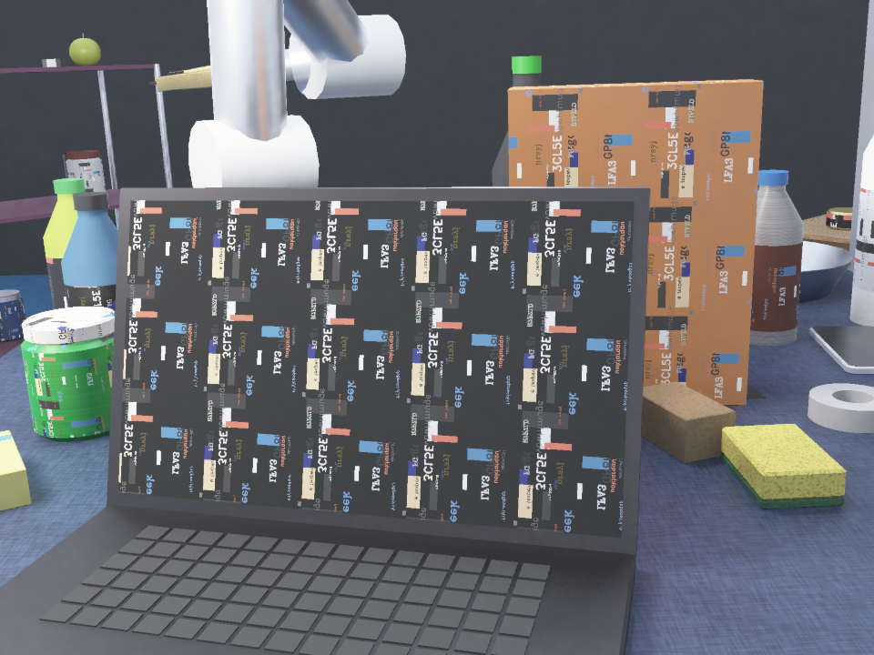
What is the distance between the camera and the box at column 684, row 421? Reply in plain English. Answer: 0.71 m, roughly.
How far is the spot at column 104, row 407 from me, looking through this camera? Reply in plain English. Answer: Approximately 0.81 m.
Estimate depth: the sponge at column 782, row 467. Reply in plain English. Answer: The sponge at column 782, row 467 sits about 0.65 m away.
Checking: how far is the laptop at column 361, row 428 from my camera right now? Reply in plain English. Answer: Close to 0.61 m.
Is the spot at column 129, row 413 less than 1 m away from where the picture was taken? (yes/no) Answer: yes
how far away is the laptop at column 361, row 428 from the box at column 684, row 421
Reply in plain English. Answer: That's roughly 0.25 m.
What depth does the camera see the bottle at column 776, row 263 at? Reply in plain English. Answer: Maybe 0.98 m.
